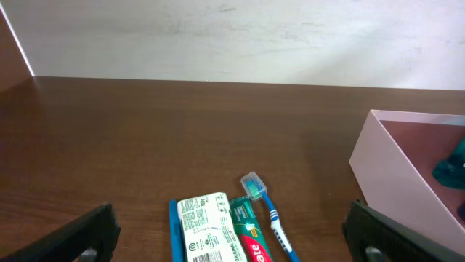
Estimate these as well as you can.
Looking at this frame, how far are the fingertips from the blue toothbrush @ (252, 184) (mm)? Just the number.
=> 213
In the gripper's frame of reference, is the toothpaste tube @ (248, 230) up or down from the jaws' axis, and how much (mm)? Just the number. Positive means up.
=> -130
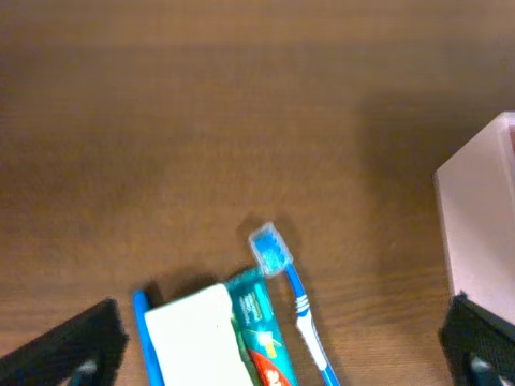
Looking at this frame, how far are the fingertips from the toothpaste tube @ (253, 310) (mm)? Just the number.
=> 166
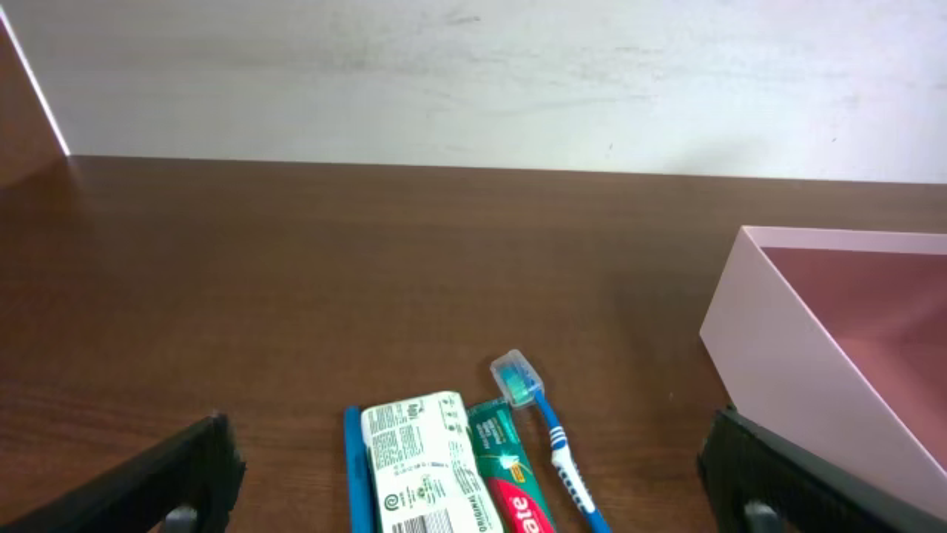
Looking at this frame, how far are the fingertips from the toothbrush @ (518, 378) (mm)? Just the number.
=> 214
